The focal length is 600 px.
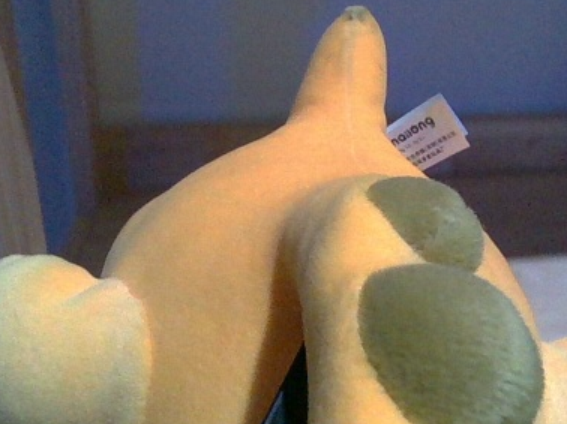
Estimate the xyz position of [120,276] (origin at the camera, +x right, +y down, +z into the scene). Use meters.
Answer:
(-0.038, 0.015, 0.141)

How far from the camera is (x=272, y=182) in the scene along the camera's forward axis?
14.1 centimetres

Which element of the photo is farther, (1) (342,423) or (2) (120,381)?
(2) (120,381)

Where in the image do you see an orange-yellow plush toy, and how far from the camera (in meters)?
(234,315), 0.116 meters

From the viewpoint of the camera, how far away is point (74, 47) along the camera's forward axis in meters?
0.475

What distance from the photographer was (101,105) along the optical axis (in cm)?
53.8

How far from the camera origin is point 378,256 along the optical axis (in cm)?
7.3

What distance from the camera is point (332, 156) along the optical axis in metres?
0.158

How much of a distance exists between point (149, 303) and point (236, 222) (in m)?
0.025

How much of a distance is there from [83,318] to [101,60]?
1.438ft

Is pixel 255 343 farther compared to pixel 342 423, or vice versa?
pixel 255 343

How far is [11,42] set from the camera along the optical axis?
10.19 inches

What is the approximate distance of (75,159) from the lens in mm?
500

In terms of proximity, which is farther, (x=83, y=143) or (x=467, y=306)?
(x=83, y=143)

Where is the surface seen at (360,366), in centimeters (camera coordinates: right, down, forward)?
(0.8, 1.6, 6.4)

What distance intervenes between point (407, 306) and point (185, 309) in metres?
0.068

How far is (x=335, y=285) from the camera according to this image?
0.071 m

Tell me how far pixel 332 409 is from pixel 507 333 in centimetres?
2.0
